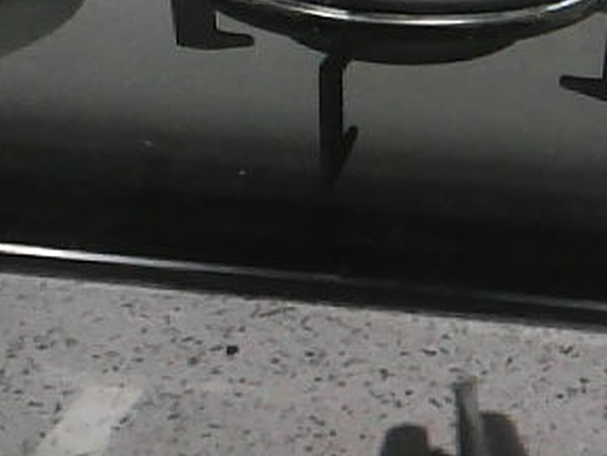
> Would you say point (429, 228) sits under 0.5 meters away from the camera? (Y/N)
Y
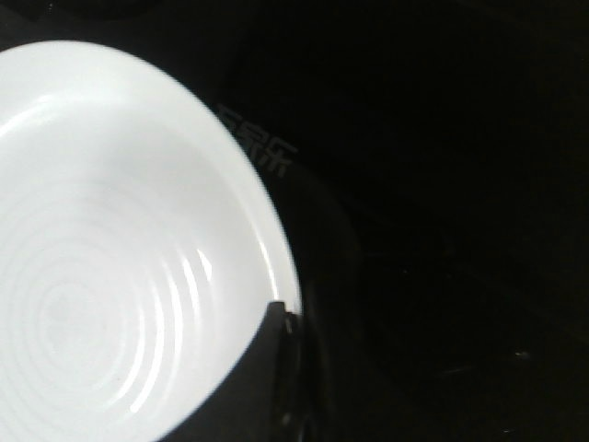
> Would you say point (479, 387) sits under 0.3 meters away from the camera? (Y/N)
Y
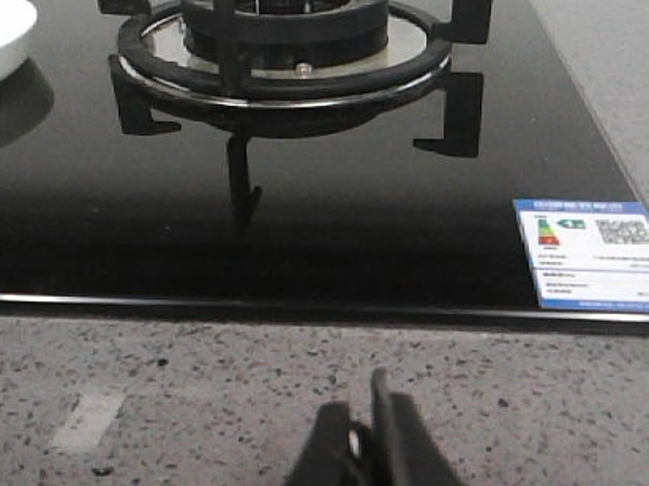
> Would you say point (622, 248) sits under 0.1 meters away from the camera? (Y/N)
N
